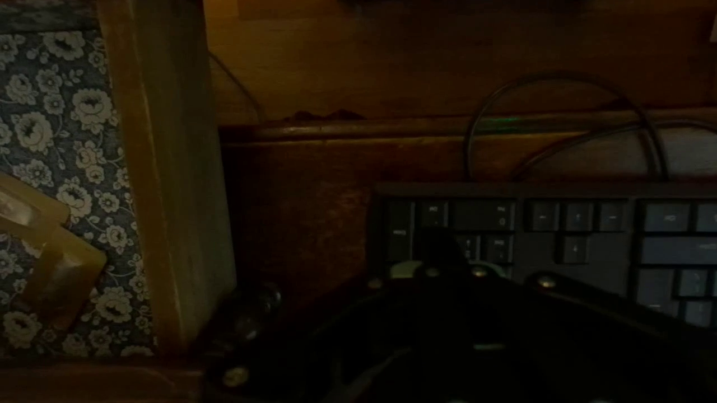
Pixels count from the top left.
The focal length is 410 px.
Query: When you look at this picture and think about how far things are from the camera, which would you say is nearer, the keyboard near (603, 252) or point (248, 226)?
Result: the keyboard near (603, 252)
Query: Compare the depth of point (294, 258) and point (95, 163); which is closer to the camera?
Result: point (95, 163)
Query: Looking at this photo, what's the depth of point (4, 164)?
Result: 23.4 centimeters
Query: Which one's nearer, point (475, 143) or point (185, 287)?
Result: point (185, 287)
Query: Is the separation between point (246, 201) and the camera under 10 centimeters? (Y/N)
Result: N
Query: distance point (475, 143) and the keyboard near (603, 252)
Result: 9.6 centimeters
